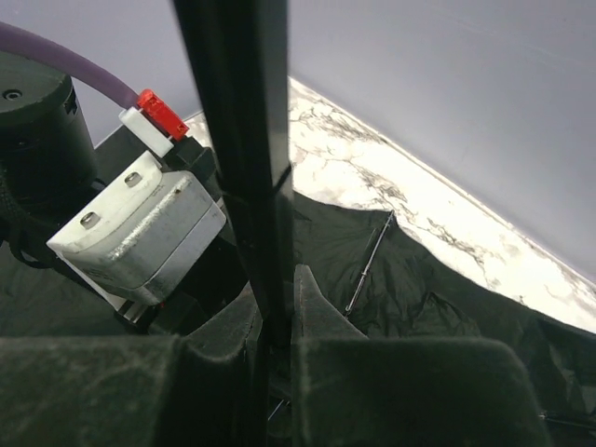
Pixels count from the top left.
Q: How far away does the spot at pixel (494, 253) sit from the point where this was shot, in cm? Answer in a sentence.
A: The depth of the spot at pixel (494, 253) is 51.4 cm.
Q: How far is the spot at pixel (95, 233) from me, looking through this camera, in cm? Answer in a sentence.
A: From the viewpoint of this photo, the spot at pixel (95, 233) is 12.2 cm away.
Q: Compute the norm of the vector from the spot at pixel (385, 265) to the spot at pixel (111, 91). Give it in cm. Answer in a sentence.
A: The spot at pixel (385, 265) and the spot at pixel (111, 91) sit about 44.1 cm from each other.
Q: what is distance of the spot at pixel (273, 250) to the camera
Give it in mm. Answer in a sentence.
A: The estimated depth of the spot at pixel (273, 250) from the camera is 65 mm.
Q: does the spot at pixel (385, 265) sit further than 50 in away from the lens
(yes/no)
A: no
